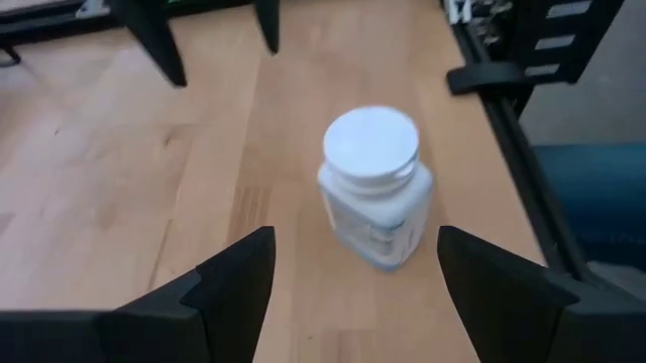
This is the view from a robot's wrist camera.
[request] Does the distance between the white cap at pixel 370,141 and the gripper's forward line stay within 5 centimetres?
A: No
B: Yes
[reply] B
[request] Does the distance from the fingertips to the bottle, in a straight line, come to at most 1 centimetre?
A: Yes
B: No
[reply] B
